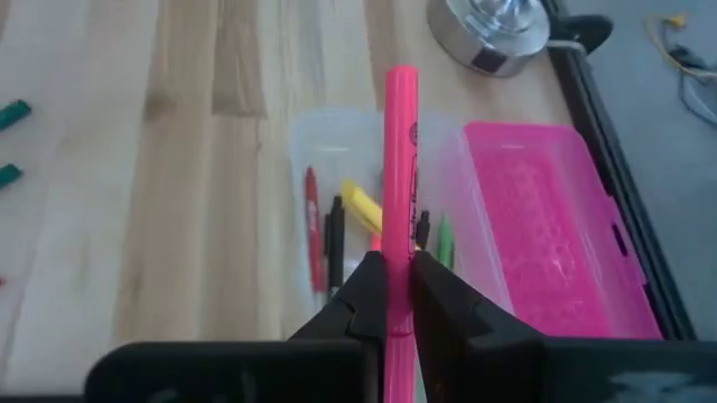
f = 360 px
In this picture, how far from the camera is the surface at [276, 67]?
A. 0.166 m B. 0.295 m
B
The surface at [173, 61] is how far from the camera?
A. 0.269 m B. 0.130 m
A
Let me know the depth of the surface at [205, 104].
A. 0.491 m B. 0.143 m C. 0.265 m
C
